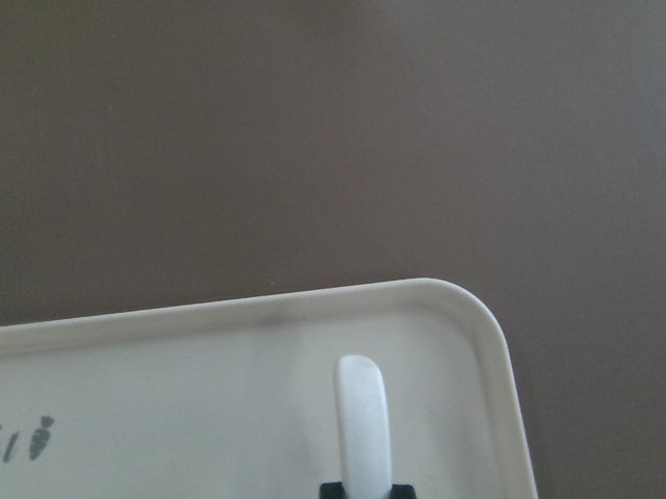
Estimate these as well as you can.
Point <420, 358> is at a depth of 212 millimeters.
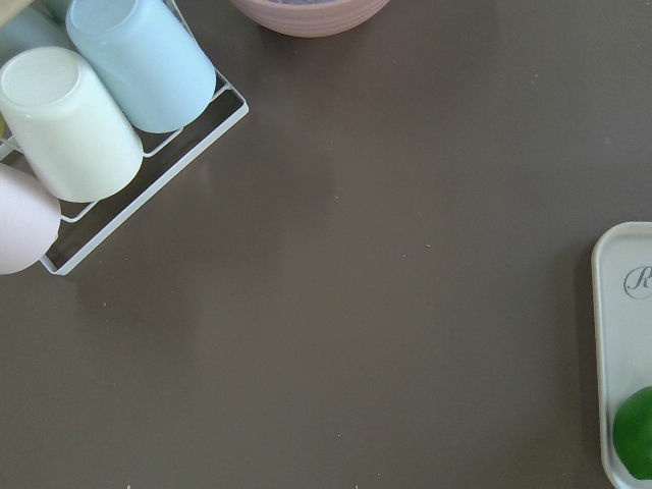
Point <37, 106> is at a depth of 274 millimeters.
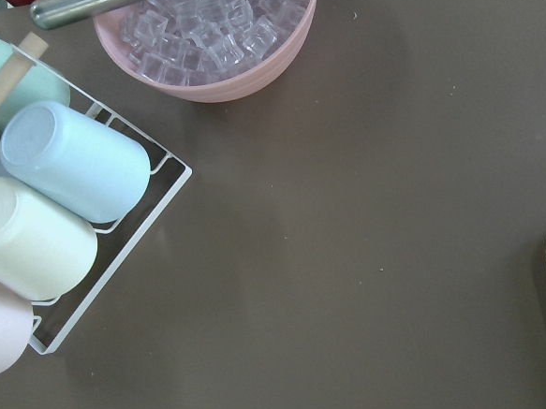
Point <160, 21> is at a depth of 398 millimeters.
